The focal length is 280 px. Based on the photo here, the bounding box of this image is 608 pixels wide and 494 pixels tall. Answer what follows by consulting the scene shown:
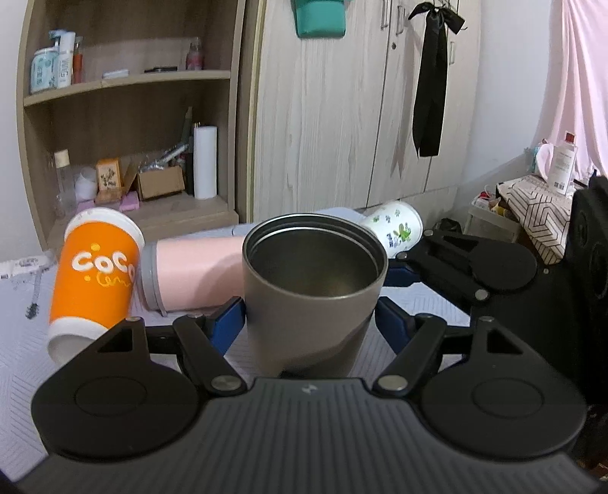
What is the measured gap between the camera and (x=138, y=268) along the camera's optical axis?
0.759 feet

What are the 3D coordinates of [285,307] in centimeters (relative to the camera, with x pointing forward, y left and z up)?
(11.3, 0.9, -2.9)

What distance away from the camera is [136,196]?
0.644m

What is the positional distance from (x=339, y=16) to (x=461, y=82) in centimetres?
78.7

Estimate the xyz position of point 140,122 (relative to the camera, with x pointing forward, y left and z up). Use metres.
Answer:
(0.686, 0.496, 0.335)

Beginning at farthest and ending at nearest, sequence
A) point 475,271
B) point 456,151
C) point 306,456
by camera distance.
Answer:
point 456,151, point 475,271, point 306,456

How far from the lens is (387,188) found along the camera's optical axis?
93.5cm

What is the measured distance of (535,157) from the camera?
2.697 feet

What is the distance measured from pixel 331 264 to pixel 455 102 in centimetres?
122.7

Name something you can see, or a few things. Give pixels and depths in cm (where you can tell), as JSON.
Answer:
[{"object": "table", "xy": [23, 342]}, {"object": "orange paper cup", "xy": [95, 277], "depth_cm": 16.7}, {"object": "wooden shelf", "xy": [125, 80], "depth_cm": 41.9}, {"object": "white printed cup", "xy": [395, 228], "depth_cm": 33.3}, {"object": "grey metal cup", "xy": [314, 293]}, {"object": "pink tumbler", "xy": [194, 274], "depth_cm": 22.0}]

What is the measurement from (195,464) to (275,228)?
5.14 inches

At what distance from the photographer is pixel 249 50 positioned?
20.12 inches

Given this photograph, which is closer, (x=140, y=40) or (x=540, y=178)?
(x=140, y=40)

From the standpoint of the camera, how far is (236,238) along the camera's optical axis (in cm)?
25.2

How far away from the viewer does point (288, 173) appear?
0.677 meters

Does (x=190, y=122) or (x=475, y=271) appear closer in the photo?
(x=475, y=271)

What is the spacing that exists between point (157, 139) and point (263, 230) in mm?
788

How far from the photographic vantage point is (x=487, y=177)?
3.943 feet
